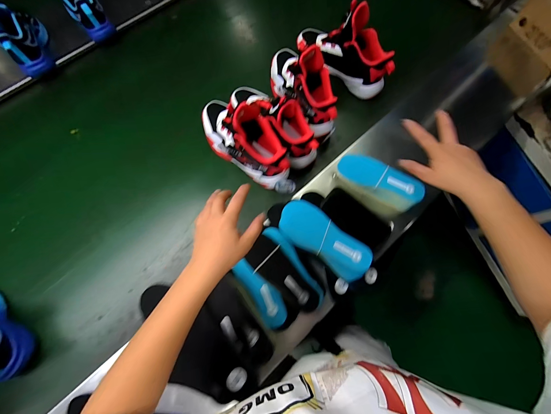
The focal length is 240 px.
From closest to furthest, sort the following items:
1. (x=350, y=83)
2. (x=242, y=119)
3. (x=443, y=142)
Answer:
(x=443, y=142) < (x=242, y=119) < (x=350, y=83)

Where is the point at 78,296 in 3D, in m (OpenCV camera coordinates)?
(-0.444, 0.201, 0.531)

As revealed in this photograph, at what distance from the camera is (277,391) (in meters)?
0.244

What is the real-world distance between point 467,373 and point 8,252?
1.606 metres

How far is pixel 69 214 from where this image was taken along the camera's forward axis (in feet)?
1.899

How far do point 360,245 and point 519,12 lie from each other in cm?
85.6

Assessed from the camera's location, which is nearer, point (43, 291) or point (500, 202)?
point (500, 202)

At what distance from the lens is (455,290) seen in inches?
43.27

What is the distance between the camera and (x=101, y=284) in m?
0.538

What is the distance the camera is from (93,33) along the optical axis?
27.04 inches

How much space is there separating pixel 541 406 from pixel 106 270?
2.388 ft

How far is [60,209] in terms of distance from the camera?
1.893ft

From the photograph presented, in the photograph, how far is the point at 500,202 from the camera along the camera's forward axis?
0.997 feet

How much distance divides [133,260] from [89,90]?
624 mm

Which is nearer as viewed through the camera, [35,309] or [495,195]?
[495,195]

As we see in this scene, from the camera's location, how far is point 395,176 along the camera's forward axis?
0.525m

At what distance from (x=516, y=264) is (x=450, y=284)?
1.025 meters

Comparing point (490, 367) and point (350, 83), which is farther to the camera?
point (490, 367)

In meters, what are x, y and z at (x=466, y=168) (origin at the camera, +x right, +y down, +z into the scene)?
(0.266, -0.053, 0.330)

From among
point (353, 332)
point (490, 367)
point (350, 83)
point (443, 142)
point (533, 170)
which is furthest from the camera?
point (490, 367)

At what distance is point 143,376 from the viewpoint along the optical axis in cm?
23.8

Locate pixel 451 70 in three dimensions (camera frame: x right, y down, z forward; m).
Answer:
(0.648, -0.503, 0.869)

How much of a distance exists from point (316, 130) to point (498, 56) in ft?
2.368
